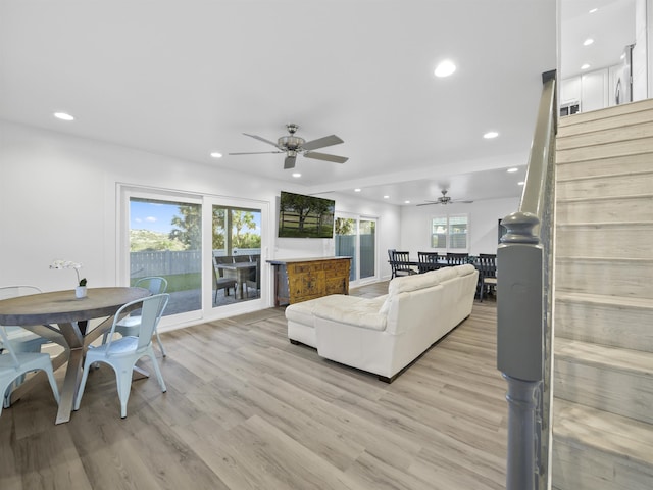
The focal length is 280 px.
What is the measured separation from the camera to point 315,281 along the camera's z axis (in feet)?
18.4

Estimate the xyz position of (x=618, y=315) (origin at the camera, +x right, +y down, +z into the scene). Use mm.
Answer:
(1330, 323, 1261)

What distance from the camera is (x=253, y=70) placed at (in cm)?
208

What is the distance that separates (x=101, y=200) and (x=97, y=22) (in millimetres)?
2481

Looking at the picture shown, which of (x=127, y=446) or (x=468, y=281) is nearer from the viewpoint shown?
(x=127, y=446)

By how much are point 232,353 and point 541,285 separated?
3308 mm

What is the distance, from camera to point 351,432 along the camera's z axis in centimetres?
192

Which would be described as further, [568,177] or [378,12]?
[568,177]

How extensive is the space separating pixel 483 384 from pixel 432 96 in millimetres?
2619

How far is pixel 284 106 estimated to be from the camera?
259 centimetres

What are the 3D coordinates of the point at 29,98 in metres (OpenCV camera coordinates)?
(-2.61, -1.28, 2.43)

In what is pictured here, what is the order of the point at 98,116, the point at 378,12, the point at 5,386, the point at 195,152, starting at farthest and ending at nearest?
the point at 195,152 > the point at 98,116 > the point at 5,386 > the point at 378,12

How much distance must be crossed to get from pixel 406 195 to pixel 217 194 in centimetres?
486

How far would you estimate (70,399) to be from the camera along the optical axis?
2160 millimetres

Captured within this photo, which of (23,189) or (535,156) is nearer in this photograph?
(535,156)

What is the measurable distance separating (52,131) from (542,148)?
4524 mm

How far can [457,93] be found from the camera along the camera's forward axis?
2.37 meters

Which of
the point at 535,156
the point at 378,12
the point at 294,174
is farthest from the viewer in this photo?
the point at 294,174

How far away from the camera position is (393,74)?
2.09 meters

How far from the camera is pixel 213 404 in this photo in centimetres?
224

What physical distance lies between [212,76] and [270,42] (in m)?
0.63

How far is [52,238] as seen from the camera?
314 cm

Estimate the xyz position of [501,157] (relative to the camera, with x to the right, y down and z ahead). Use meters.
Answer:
(2.47, -1.23, 3.91)
